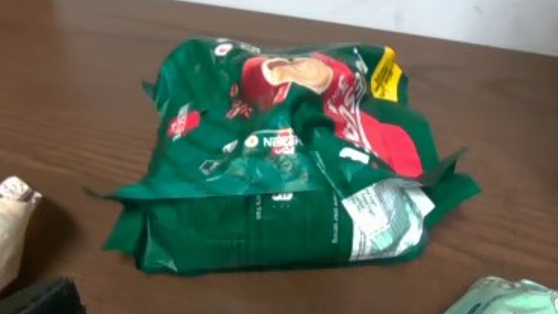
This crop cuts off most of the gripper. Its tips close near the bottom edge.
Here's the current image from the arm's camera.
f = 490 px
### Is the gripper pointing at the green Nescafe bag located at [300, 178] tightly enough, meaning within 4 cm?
No.

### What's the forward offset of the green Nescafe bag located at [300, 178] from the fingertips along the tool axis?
16.6 cm.

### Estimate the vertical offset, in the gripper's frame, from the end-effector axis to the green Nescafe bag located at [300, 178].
7.2 cm down.

